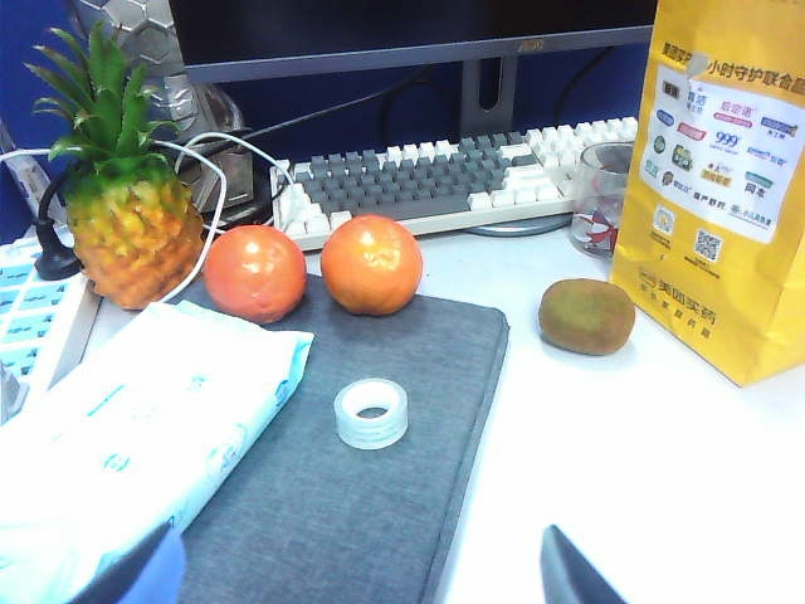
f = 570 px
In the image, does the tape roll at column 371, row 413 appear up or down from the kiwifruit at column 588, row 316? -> Down.
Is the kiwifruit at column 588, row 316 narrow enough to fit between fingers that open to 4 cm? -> No.
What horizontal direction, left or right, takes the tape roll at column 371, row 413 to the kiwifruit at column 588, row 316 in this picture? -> Right.
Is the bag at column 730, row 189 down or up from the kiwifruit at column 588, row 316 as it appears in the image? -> Up.
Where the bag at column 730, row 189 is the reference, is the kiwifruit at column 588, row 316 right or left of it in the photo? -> Left.
